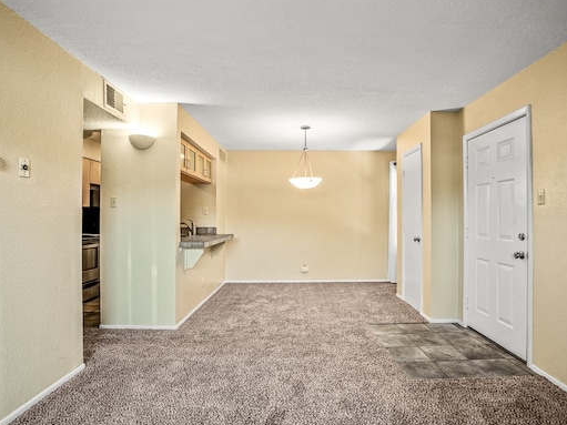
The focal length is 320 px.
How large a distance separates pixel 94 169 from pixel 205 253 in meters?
2.23

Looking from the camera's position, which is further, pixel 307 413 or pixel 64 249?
pixel 64 249

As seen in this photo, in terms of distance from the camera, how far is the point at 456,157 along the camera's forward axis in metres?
3.49

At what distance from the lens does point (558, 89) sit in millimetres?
2144

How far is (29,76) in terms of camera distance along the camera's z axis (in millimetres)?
2060

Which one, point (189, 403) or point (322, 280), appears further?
point (322, 280)

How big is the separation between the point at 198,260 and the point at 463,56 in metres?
3.24

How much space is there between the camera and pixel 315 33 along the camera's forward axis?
2.06 metres

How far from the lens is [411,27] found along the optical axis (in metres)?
1.95

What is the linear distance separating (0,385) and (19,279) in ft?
1.87

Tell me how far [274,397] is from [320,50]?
2.33 metres

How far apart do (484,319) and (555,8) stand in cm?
252

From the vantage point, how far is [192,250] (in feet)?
11.6

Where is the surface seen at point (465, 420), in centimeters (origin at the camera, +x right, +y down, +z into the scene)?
(102, 117, 172)

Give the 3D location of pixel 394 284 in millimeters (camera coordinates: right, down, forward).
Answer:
(1894, 1231, 5348)

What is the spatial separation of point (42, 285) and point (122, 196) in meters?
1.40

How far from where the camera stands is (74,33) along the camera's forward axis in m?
2.14

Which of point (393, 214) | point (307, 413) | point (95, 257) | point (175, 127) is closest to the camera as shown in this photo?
point (307, 413)

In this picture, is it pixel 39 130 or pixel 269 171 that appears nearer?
pixel 39 130

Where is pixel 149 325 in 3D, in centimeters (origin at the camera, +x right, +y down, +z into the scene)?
(-136, 116, 334)

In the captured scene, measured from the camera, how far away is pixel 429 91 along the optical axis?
2939 mm

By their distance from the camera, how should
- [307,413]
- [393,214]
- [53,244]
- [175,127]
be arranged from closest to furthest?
[307,413], [53,244], [175,127], [393,214]

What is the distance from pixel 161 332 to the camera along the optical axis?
324 cm
